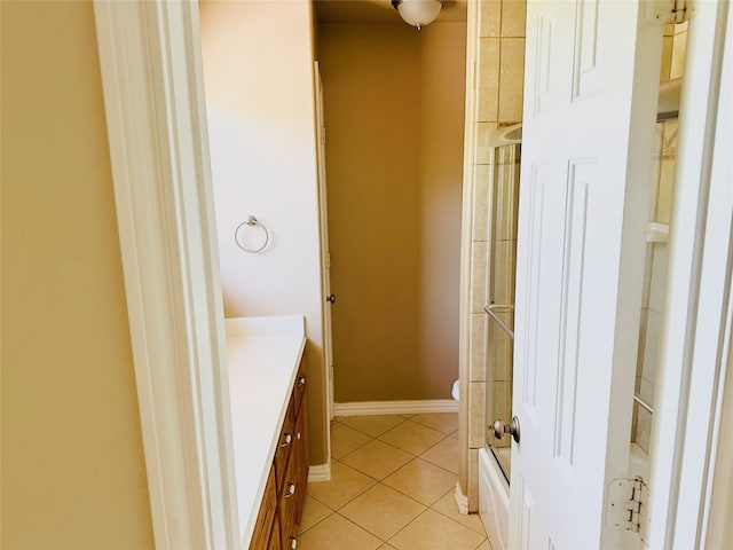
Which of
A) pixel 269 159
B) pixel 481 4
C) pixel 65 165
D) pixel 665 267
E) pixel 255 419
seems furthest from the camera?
pixel 269 159

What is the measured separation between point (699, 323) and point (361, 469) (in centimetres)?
246

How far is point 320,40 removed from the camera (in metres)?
2.93

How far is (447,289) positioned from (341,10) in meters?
1.83

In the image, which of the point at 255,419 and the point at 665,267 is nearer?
the point at 665,267

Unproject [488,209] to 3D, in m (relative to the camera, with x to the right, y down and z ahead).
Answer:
(0.55, -0.30, 2.13)

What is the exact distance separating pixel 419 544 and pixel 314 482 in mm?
711

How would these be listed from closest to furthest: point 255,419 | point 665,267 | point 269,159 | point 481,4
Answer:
point 665,267
point 255,419
point 481,4
point 269,159

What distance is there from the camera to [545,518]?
1.05 m

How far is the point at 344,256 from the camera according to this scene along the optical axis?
3182 millimetres

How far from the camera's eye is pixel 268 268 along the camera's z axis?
245cm

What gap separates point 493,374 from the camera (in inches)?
87.9

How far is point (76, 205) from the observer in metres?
0.56

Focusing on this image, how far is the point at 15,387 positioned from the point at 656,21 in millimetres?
963

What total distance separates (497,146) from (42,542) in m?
1.92

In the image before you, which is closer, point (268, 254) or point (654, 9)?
point (654, 9)

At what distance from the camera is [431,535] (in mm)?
2236

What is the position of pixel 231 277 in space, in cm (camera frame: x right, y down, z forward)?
(-70, 1, 246)

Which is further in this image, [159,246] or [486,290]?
[486,290]

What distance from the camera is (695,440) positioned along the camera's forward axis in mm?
628

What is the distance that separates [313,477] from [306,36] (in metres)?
2.31

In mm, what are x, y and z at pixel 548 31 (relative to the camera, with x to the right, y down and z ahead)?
(389, -521, 1010)

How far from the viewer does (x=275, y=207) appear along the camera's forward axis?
2395 mm
